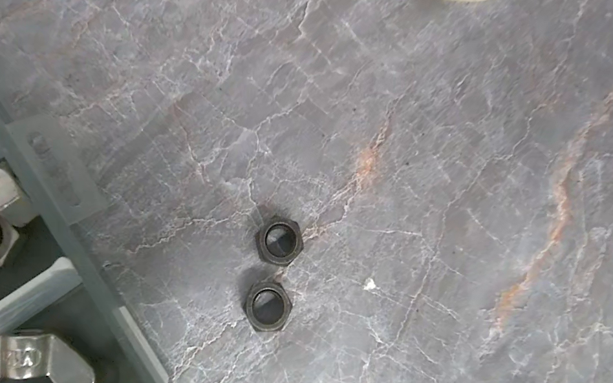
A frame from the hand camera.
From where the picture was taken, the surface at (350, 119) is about 23cm away.
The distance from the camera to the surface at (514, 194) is 24cm.
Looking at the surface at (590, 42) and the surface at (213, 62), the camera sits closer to the surface at (213, 62).
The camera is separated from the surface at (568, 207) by 25cm.
